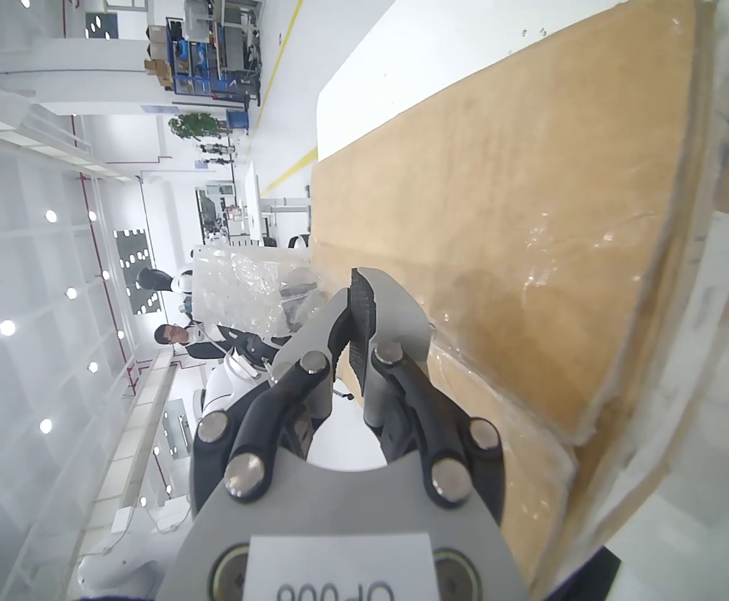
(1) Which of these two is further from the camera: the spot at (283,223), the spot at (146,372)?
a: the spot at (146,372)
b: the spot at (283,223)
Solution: a
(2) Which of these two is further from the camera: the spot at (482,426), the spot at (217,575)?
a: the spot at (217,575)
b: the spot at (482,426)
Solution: b
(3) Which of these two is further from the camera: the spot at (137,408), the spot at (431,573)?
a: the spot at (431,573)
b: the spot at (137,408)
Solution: b
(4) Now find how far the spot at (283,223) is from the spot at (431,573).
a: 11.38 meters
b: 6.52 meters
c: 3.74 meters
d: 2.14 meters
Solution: c
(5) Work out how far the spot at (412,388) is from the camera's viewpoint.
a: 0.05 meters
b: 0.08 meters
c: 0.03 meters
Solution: b
